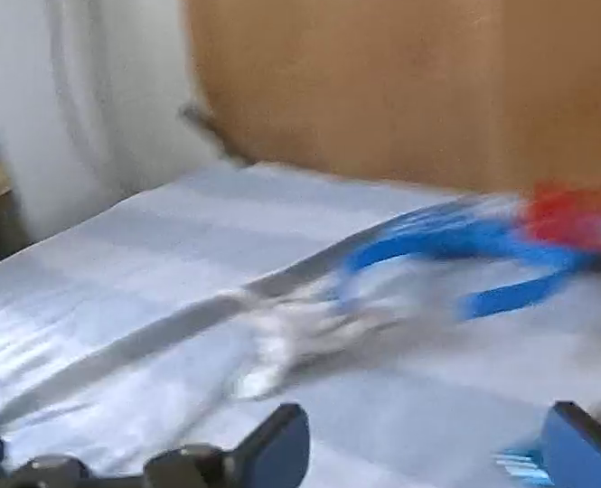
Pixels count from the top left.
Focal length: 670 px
Which is closest to the camera between the point at x=439, y=184 and the point at x=500, y=464?
A) the point at x=500, y=464 B) the point at x=439, y=184
A) the point at x=500, y=464
How far back is the point at x=321, y=78 relative to the point at x=99, y=465, as seen by the camera?
A) 282 millimeters B) 182 millimeters
A) 282 millimeters
If I'm looking through this camera, how far away is the point at x=371, y=191?
A) 1171 millimeters B) 571 millimeters C) 2401 millimeters
B) 571 millimeters
Identify the one closer to the camera: the point at x=358, y=142 or the point at x=536, y=427.
A) the point at x=536, y=427 B) the point at x=358, y=142
A) the point at x=536, y=427
